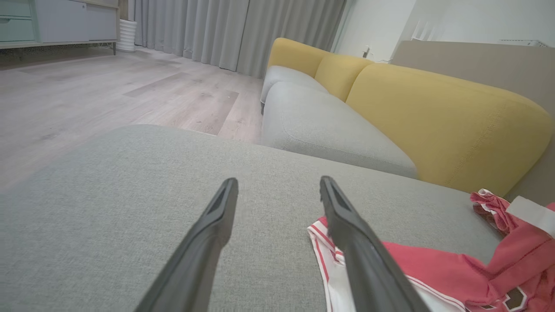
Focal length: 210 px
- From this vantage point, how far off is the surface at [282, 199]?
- Maybe 32.0 centimetres.
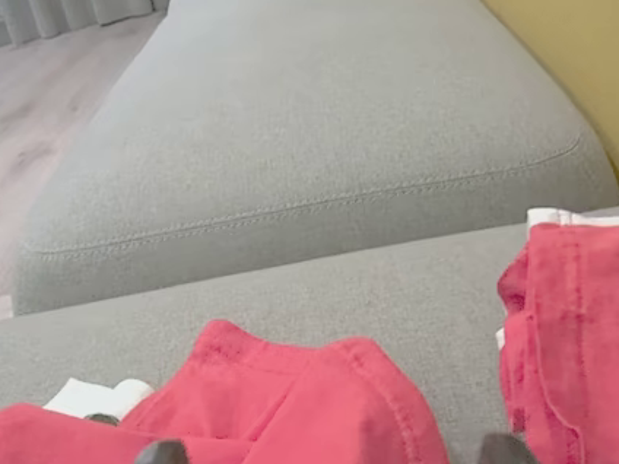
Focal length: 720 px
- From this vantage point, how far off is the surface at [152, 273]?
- Maybe 64.0 centimetres.
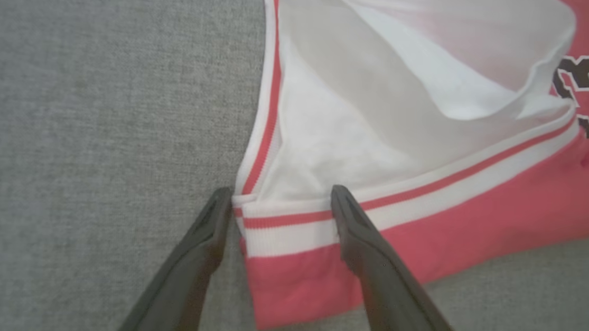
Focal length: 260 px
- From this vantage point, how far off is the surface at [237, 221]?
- Maybe 9.7 centimetres.
